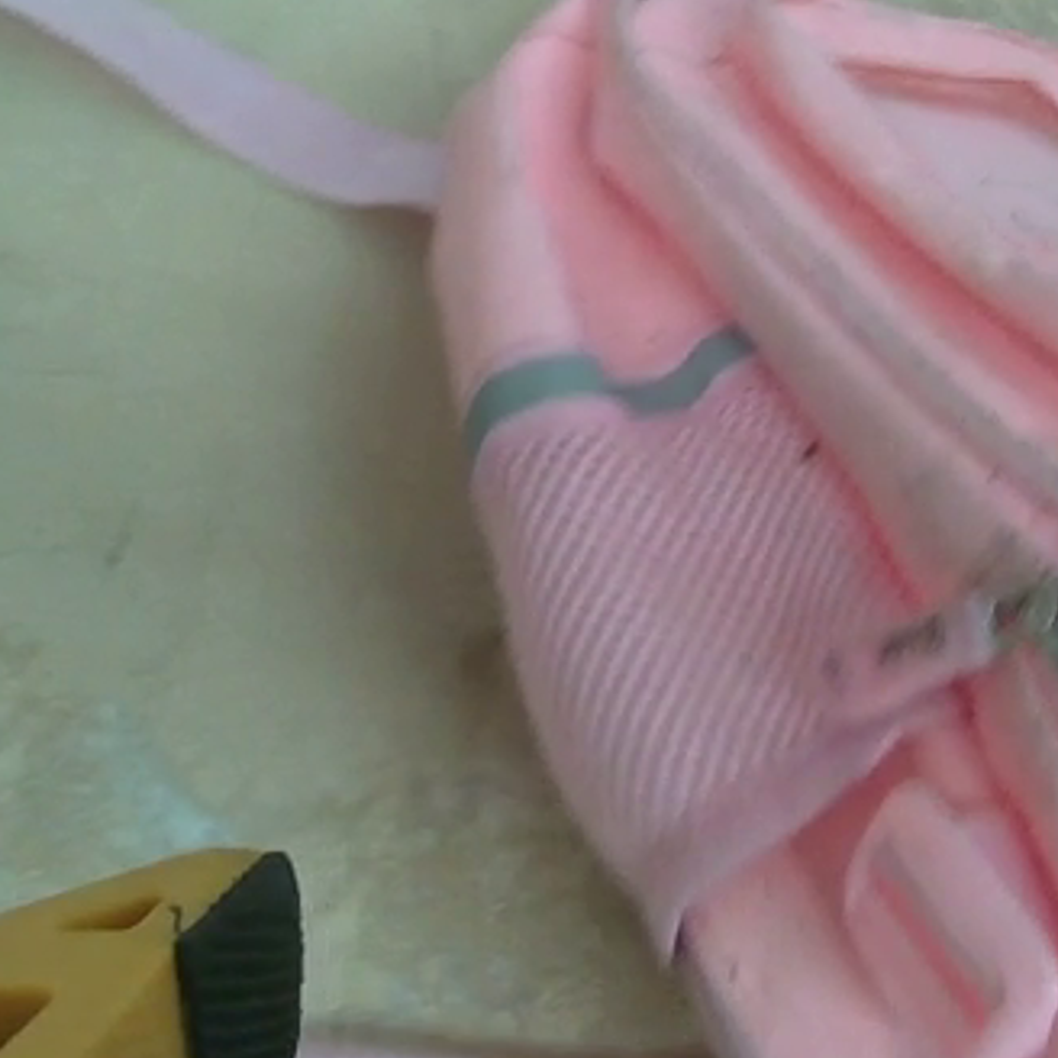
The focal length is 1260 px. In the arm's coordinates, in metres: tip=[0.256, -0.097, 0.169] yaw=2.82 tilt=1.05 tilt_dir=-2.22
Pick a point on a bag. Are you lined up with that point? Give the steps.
Bag: at (1020, 449)
Going straight down, the gripper lands at: (237, 1020)
Error right in the image: about 0.077 m
Error up in the image: about 0.074 m
Image right, in the arm's axes = (cos(yaw), sin(yaw)) = (cos(2.82), sin(2.82)) = (-0.949, 0.316)
Image up, in the arm's axes = (-sin(yaw), cos(yaw)) = (-0.316, -0.949)
Move = error right * image right + error up * image up = 0.077 * (-0.949, 0.316) + 0.074 * (-0.316, -0.949) = (-0.096, -0.046) m
New position = tip + move = (0.256, -0.097) + (-0.096, -0.046) = (0.160, -0.143) m
Length of the move = sqrt((-0.096)^2 + (-0.046)^2) = 0.106 m
Lined up (within 0.02 m)? 0.106 >= 0.02, so no
